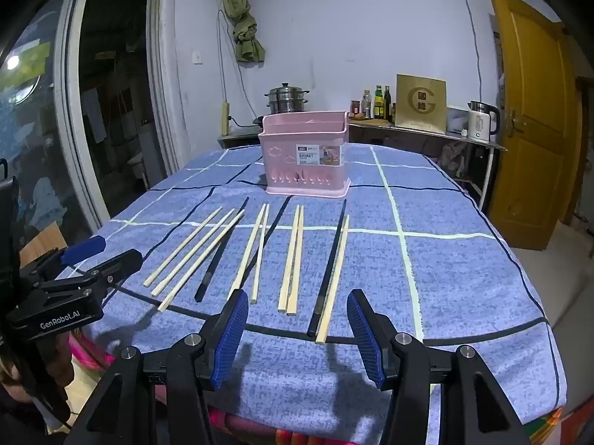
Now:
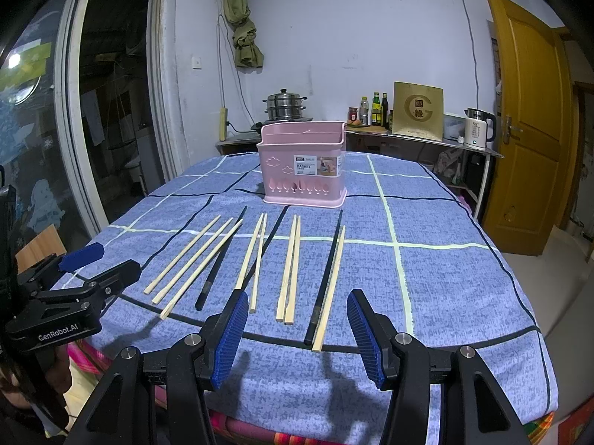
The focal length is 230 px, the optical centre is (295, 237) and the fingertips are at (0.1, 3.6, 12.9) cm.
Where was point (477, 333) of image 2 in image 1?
[486, 324]
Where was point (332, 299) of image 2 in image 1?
[337, 289]
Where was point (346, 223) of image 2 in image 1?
[351, 213]
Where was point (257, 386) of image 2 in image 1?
[257, 380]
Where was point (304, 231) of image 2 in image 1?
[307, 220]
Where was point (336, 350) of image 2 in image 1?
[341, 342]
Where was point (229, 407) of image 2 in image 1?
[227, 403]
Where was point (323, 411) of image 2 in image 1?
[327, 407]
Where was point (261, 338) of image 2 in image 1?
[262, 329]
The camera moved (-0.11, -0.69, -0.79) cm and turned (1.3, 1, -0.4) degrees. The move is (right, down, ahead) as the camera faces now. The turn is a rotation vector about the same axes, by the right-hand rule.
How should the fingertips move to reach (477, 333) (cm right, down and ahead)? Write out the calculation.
Match in image 1: (486, 324)
Lens distortion: too large to triangulate
Estimated depth: about 15.0 cm
Right of the camera: about 17.1 cm
Down from the camera: about 9.0 cm
Offset = (right, down, depth) - fingertips = (17.1, 9.0, 15.0) - (0.1, 3.6, 12.9) = (17.0, 5.4, 2.1) cm
Between the fingers? no
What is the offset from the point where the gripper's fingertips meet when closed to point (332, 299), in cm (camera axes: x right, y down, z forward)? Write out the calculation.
Match in image 1: (337, 289)
Lens distortion: small
With the camera's turn undone = (337, 289) rotated by (-1.3, -1, 0.4) degrees = (333, 295)
Shift in y = 295 - 299 = -4 px, too small to triangulate
Estimated depth: about 21.6 cm
Right of the camera: about 3.6 cm
Down from the camera: about 6.0 cm
Offset = (right, down, depth) - fingertips = (3.6, 6.0, 21.6) - (0.1, 3.6, 12.9) = (3.5, 2.4, 8.7) cm
Between the fingers? no
